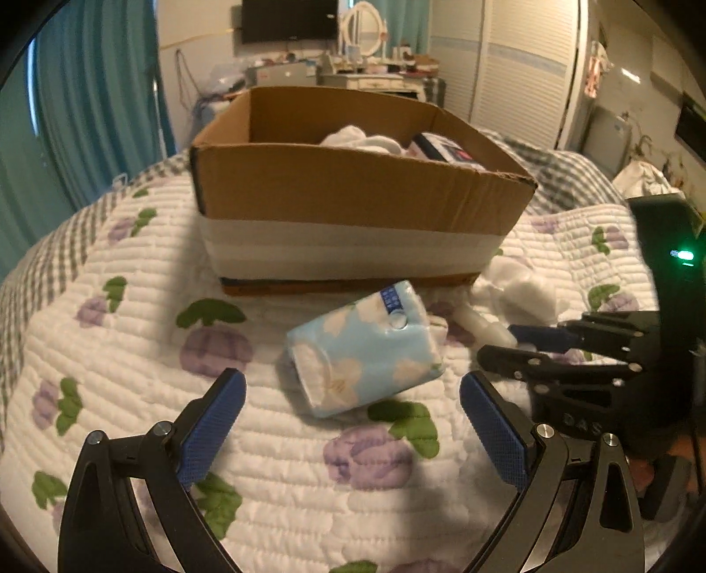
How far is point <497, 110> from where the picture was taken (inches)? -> Approximately 61.9 inches
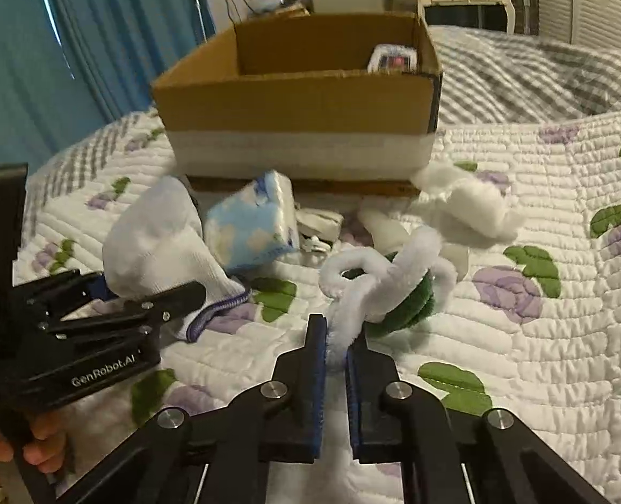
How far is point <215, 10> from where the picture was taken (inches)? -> Approximately 59.8 inches
